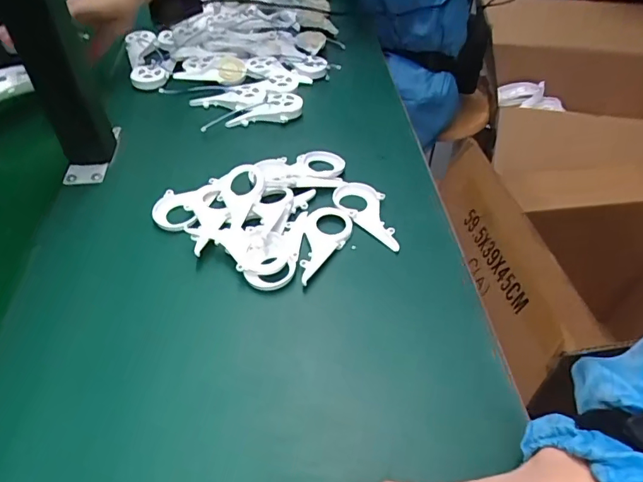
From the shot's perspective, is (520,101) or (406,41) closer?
(406,41)

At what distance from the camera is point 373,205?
458 millimetres

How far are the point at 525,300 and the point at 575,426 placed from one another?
1.180ft

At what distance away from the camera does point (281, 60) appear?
0.663m

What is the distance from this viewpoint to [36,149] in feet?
1.733

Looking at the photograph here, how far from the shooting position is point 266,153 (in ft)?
1.903

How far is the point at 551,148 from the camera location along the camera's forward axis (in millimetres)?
1205

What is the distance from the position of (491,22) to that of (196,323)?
0.961 meters

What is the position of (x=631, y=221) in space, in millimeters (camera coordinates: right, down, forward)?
(651, -42, 995)

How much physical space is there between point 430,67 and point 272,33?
1.532 ft

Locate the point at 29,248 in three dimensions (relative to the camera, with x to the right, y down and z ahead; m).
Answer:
(-0.264, 0.007, 0.428)

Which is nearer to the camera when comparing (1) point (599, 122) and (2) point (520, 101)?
(1) point (599, 122)

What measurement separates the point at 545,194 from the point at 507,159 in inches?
6.91

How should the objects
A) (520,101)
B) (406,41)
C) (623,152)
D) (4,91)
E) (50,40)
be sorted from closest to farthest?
(50,40) < (4,91) < (406,41) < (623,152) < (520,101)

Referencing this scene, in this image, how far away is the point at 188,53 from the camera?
2.158ft

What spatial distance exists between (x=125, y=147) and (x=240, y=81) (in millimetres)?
174

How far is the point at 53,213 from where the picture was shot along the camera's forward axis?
460mm

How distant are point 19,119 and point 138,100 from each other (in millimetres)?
136

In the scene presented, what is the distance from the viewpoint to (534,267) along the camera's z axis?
0.582m

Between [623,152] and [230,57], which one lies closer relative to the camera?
[230,57]

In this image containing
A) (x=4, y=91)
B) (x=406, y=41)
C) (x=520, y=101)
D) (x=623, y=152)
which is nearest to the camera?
(x=4, y=91)

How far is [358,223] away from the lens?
453 millimetres

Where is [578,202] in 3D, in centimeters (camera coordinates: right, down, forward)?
(63.8, -9.5, 117.6)
